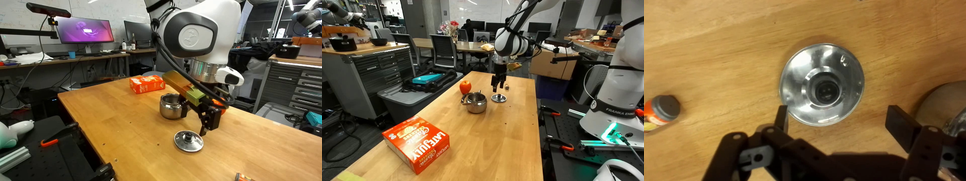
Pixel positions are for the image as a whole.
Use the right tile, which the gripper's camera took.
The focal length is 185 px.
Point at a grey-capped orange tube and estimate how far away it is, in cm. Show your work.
Location: (664, 109)
Opposite edges: (652, 98), (664, 124)
Apparent size = sqrt((664 - 652)**2 + (124 - 98)**2) = 29 px
Actual size ~ 2.7 cm
Depth = focal length * actual size / apparent size = 185 * 2.7 / 29 = 17.2 cm
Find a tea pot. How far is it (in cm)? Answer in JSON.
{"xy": [958, 123], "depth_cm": 18.2}
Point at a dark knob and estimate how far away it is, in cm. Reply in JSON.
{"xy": [827, 92], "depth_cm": 18.9}
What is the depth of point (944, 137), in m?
0.112
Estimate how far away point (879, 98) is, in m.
0.228
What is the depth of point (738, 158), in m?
0.090
